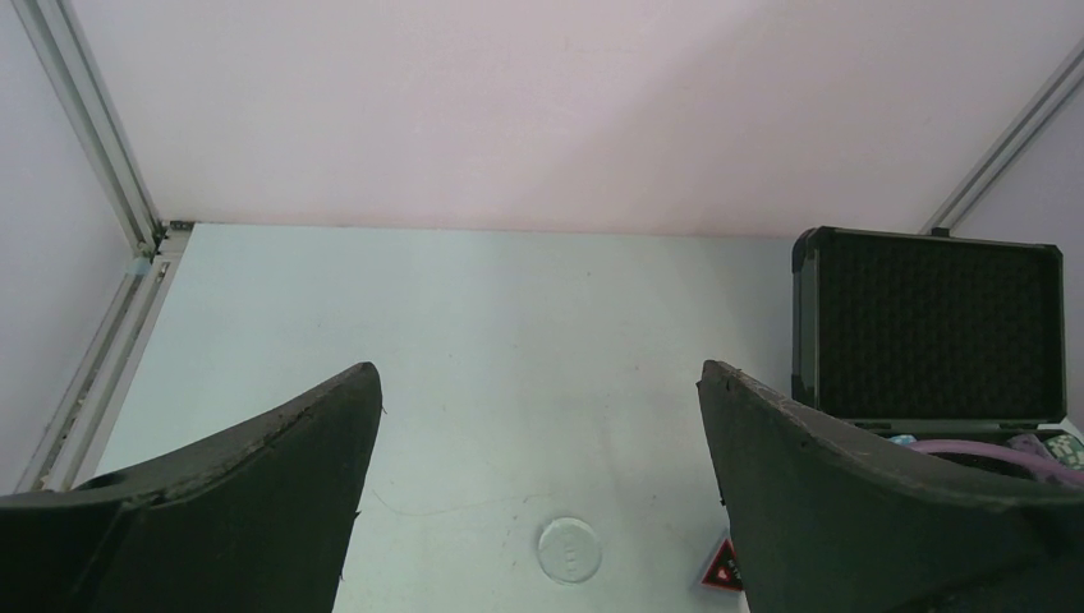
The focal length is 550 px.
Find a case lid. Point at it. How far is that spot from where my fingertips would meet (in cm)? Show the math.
Where the fingertips would meet: at (539, 374), depth ≈ 14.9 cm
Case lid: at (935, 339), depth ≈ 61.0 cm
Ahead = object depth - fingertip depth = 61.0 - 14.9 = 46.1 cm
Right of the fingertips ≈ 43.9 cm
Down from the fingertips ≈ 1.6 cm
Straight-line distance = √(ahead² + right² + down²) = √(46.1² + 43.9² + 1.6²) = 63.7 cm
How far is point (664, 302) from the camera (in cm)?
73.4
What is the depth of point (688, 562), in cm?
50.0
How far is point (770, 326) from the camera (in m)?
0.74
